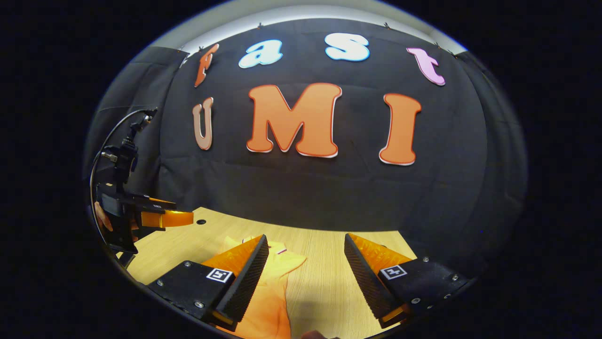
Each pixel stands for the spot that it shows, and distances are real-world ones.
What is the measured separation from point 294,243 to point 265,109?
61.5cm

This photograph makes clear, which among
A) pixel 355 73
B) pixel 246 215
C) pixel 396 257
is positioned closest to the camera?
pixel 396 257

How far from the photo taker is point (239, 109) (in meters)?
0.56

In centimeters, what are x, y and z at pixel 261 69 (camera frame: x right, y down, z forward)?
(-16.9, -49.3, 47.6)

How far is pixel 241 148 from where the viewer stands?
0.62 m

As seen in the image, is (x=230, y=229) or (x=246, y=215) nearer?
(x=230, y=229)

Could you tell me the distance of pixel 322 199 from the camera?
2.062 feet

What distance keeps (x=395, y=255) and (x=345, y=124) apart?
0.50 m

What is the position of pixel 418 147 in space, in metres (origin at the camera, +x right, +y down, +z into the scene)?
(0.464, -0.118, 0.459)

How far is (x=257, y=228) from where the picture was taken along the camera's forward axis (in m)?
0.66

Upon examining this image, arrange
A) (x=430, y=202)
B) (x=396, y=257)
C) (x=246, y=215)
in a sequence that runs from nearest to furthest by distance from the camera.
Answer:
(x=396, y=257) → (x=430, y=202) → (x=246, y=215)

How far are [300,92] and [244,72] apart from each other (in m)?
0.30

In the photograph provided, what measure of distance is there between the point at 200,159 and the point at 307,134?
23.95 inches

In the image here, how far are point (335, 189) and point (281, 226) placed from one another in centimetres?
33.2

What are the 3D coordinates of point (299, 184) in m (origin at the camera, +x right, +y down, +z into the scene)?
(-0.010, 0.054, 0.624)

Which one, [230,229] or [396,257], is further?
[230,229]

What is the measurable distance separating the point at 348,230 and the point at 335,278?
0.34m

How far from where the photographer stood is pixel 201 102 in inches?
22.76

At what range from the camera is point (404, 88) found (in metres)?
0.39

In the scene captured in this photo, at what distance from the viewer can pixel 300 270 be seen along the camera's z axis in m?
0.40

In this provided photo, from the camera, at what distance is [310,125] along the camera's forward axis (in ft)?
1.71

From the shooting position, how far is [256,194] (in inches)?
27.32

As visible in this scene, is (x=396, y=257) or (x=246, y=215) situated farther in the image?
(x=246, y=215)
